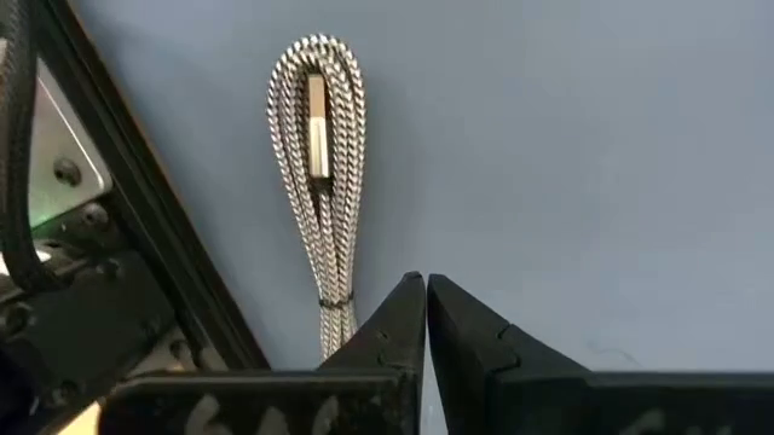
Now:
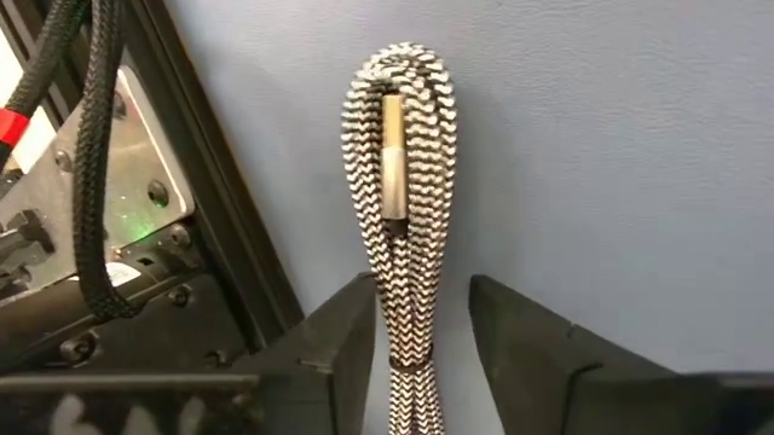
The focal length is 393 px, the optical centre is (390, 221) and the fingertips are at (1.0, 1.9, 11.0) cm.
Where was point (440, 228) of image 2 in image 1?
[358, 183]
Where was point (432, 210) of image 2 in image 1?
[351, 168]
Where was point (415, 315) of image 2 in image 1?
[341, 259]
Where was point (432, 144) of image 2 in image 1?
[349, 115]
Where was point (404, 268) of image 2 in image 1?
[329, 219]
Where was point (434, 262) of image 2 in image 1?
[355, 211]
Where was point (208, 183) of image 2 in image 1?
[121, 161]
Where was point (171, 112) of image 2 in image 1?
[75, 91]
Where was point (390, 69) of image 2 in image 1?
[313, 55]
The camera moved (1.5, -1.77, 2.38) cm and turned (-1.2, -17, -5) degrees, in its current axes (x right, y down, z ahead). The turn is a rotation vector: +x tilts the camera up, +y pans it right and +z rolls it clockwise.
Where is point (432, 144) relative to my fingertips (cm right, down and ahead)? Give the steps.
In image 1: (349, 115)
Lens distortion: small
With the camera's turn undone = (349, 115) rotated by (1.2, 17, 5) degrees = (477, 106)
Shift in x = 477 - 432 = 45 px
Pixels from centre = 477 - 390 = 87 px
Depth = (focal length × move right - pixels from centre × move ahead) / shift = (393 × 1.5 - 87 × 2.38) / 45 = (589.5 - 207.06) / 45 = 382.44 / 45 = 8.5 cm
Right of the camera = (x - centre x) × depth / focal length = (432 - 390) × 8.5 / 393 = 0.9 cm
Down from the camera = (y - centre y) × depth / focal length = (144 - 221) × 8.5 / 393 = -1.7 cm
Offset = (right, down, depth) - fingertips = (0.9, -1.7, 8.5) - (1.0, 1.9, 11.0) = (-0.1, -3.6, -2.5) cm
Between the fingers? no
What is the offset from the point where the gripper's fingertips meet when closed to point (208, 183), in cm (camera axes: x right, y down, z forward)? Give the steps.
In image 1: (121, 161)
Lens distortion: small
With the camera's turn undone = (121, 161) rotated by (1.2, 17, 5) degrees = (272, 146)
Shift in x = 272 - 208 = 64 px
Pixels from centre = 272 - 390 = -118 px
Depth = (focal length × move right - pixels from centre × move ahead) / shift = (393 × 1.5 - (-118) × 2.38) / 64 = (589.5 - (-280.84)) / 64 = 870.34 / 64 = 13.6 cm
Right of the camera = (x - centre x) × depth / focal length = (208 - 390) × 13.6 / 393 = -6.3 cm
Down from the camera = (y - centre y) × depth / focal length = (183 - 221) × 13.6 / 393 = -1.3 cm
Offset = (right, down, depth) - fingertips = (-6.3, -1.3, 13.6) - (1.0, 1.9, 11.0) = (-7.3, -3.2, 2.6) cm
Between the fingers? no
